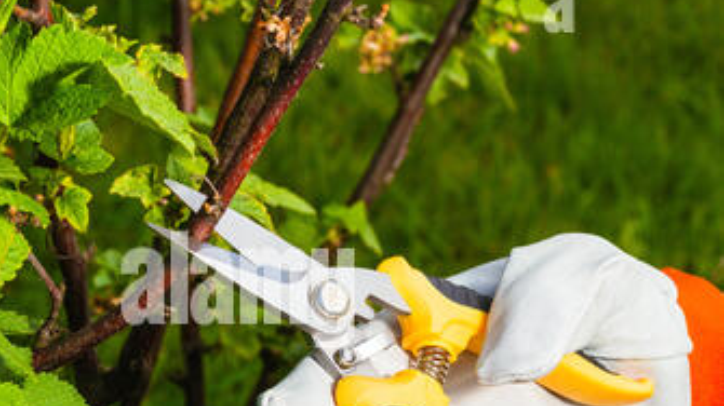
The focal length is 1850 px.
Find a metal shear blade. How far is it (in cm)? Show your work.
Position in the image: (288, 275)
Edges: (150, 225), (407, 312)
Size in pixels = √((407 - 150)² + (312 - 225)²) = 271 px
True size ≈ 8.9 cm
Distance from the camera = focal length · true size / size in pixels = 1850 · 8.9 / 271 = 60.8 cm
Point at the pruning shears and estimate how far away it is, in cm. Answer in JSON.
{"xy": [422, 340], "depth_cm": 61.4}
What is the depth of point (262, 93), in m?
0.638
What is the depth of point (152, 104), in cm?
57.5
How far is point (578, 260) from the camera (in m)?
0.624
